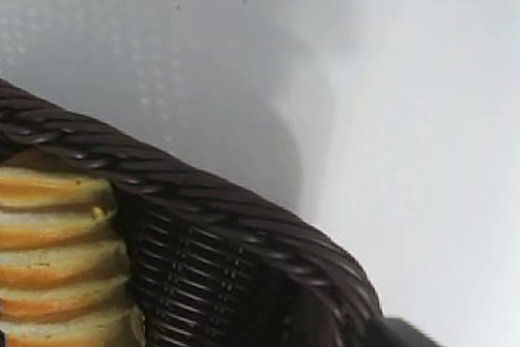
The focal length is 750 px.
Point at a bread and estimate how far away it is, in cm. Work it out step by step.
Pixel: (68, 321)
Edge pixels: (0, 330), (136, 308)
Apparent span = sqrt((136 - 0)**2 + (330 - 308)**2) = 138 px
Real span ~ 5.5 cm
Depth = focal length * real span / apparent span = 750 * 5.5 / 138 = 29.9 cm
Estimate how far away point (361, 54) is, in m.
0.310
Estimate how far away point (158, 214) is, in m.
0.329
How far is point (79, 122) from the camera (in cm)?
24.0
